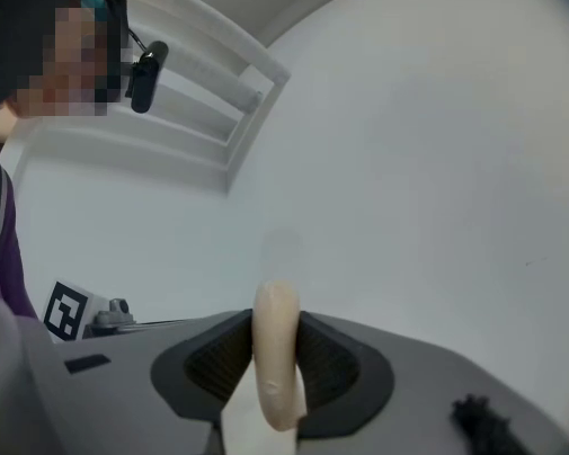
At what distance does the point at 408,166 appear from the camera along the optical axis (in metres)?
0.363

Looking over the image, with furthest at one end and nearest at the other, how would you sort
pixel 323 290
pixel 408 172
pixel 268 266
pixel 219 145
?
pixel 219 145, pixel 268 266, pixel 323 290, pixel 408 172

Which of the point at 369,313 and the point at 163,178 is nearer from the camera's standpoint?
the point at 369,313

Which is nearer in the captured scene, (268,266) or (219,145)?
(268,266)

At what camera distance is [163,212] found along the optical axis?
24.18 inches

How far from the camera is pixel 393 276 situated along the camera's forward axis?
0.368 meters

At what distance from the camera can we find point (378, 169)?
41.4 cm

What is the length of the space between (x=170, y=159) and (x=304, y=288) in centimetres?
81.0

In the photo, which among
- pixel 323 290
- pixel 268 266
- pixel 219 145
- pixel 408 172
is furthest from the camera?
pixel 219 145

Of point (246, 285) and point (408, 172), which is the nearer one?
point (408, 172)

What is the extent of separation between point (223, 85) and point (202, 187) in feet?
1.695

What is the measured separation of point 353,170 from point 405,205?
0.566 ft

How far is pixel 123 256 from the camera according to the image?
0.456 meters

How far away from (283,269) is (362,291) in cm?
27.3

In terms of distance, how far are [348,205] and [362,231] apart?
3.22 inches

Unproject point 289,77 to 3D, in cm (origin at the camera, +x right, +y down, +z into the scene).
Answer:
(3.1, -73.0, 66.6)

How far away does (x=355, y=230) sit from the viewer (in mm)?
444

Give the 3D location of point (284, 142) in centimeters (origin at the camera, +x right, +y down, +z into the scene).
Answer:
(0.2, -34.4, 64.5)

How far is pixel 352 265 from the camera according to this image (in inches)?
17.31

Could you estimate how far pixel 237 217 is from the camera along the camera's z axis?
0.801 metres

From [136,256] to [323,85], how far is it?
3.146 ft

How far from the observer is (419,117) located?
1.111 feet

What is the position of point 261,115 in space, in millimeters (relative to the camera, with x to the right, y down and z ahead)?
(-109, -570, 766)
